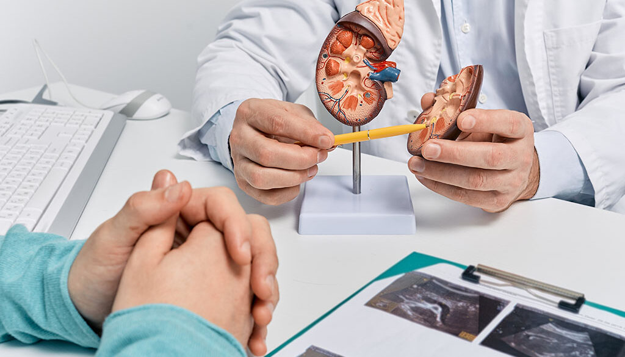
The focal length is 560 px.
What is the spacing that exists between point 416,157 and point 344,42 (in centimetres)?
19

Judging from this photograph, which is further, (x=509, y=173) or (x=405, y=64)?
(x=405, y=64)

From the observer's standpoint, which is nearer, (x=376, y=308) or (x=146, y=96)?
(x=376, y=308)

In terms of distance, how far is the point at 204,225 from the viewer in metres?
0.51

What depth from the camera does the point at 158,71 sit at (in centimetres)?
222

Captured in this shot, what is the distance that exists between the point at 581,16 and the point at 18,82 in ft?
6.06

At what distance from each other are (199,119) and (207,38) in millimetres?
1173

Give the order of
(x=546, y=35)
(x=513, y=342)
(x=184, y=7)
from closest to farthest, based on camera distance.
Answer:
(x=513, y=342), (x=546, y=35), (x=184, y=7)

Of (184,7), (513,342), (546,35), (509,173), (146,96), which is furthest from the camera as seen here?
(184,7)

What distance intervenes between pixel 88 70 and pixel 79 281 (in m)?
1.80

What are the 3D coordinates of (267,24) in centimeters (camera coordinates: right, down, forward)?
(-10, -35, 129)

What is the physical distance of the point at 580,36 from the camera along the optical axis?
116cm

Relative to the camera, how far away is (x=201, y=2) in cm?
213

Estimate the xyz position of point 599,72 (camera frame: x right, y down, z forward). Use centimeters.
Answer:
(59, -22, 116)

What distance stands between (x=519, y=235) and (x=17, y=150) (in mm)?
834

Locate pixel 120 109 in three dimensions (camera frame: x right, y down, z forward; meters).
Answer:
(-0.46, -0.16, 1.34)

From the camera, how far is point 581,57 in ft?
3.84

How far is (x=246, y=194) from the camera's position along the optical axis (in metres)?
0.94

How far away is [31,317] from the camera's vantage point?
1.78ft

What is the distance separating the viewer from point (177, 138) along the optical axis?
3.97 ft

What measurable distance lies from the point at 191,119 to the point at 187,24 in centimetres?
101

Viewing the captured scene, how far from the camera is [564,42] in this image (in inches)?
45.6

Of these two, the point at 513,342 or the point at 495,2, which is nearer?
the point at 513,342
